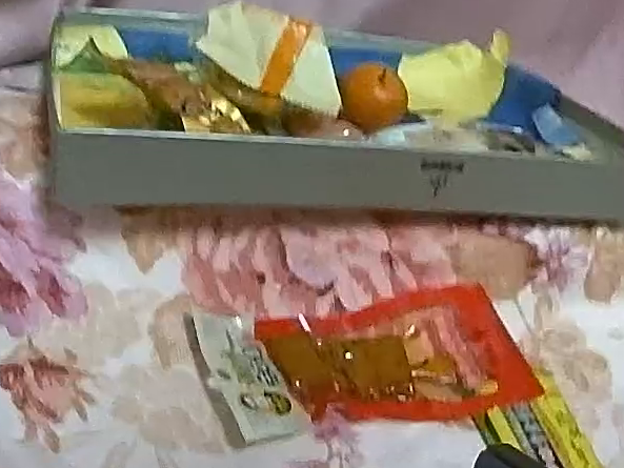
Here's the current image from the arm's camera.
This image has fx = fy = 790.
Putting the white packet at [247, 380] and the red snack packet at [395, 364] in a lunchbox without changing their sideways order in the image, on which side does the red snack packet at [395, 364] end up: right or left?
Answer: Right.
Could the robot's hand less easily wrap fully around the red snack packet at [395, 364] than around the white packet at [247, 380]?
Answer: Yes.
If the white packet at [247, 380] and the orange fruit at [374, 96] traded places, would the white packet at [247, 380] end up to the left or right of the orange fruit at [374, 96]?
Answer: Right.
In a coordinate system for this image where y increases upward, would the orange fruit at [374, 96] get a lower y value than the red snack packet at [395, 364]?
Answer: No.
A horizontal line sweeps up the photo from the bottom edge. Which of the red snack packet at [395, 364] or the orange fruit at [374, 96] does it touch first?
Answer: The red snack packet.
